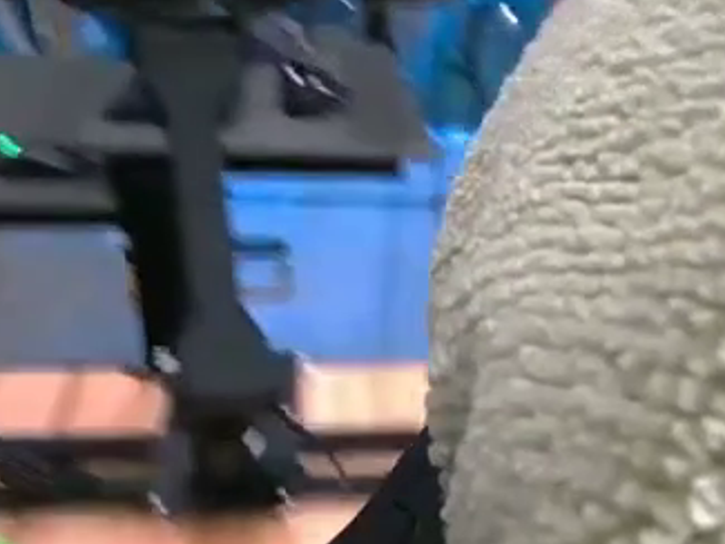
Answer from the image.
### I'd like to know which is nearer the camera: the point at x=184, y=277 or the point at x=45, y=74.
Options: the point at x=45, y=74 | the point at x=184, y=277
the point at x=184, y=277

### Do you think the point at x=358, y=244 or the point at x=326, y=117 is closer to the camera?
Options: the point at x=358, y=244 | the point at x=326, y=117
the point at x=326, y=117

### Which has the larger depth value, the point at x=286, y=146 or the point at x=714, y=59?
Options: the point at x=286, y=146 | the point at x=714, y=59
the point at x=286, y=146

